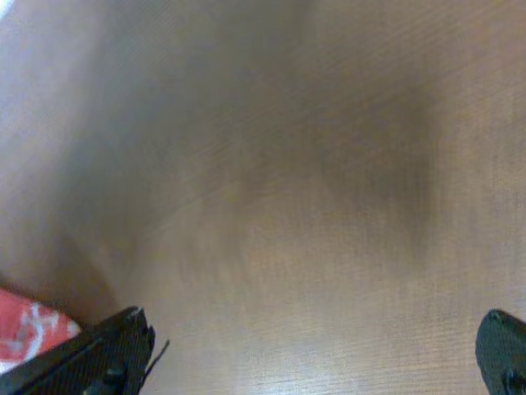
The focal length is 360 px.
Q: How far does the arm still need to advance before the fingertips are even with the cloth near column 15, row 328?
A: About 13.3 cm.
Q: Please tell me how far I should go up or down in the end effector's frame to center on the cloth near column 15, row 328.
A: Shift 13.6 cm down.
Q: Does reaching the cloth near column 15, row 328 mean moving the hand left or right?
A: Left, I think.
